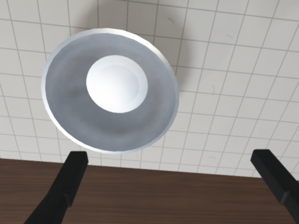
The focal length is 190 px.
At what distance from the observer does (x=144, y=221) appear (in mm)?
299

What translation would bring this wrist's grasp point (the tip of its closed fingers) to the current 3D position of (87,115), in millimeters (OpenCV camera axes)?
(-71, -17, 99)

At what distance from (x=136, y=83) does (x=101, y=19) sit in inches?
2.46

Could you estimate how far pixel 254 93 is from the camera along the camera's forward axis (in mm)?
196

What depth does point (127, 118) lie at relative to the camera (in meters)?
0.20

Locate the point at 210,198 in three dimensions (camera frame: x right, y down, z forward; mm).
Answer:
(86, 121, 273)

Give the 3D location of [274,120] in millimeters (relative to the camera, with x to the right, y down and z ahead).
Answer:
(136, 9, 212)

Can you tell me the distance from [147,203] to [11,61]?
23.8cm

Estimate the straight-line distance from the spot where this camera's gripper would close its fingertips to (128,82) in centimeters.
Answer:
10.9

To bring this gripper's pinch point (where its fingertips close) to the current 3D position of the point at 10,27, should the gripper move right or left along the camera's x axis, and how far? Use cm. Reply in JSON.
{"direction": "left", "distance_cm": 12.9}

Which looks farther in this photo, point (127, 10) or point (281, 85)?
point (281, 85)

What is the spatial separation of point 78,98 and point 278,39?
189 mm

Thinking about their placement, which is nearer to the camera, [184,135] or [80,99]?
[80,99]

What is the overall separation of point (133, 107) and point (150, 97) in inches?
0.83

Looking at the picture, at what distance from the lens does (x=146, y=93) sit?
0.19 m

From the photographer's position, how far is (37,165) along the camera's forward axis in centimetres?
24.3

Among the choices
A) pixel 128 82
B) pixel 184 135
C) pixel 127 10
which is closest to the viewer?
pixel 127 10

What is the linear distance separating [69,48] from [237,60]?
0.478 ft

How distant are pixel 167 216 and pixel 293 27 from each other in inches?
10.97

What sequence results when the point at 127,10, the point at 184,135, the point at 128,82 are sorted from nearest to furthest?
the point at 127,10
the point at 128,82
the point at 184,135

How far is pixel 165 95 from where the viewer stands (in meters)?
0.18

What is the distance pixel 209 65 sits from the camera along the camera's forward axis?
7.20 inches

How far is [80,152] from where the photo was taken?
0.09m

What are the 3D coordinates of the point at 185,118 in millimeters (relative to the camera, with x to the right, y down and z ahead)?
(39, 7, 211)

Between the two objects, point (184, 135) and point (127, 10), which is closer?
point (127, 10)

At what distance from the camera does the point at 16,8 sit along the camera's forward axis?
0.16 metres
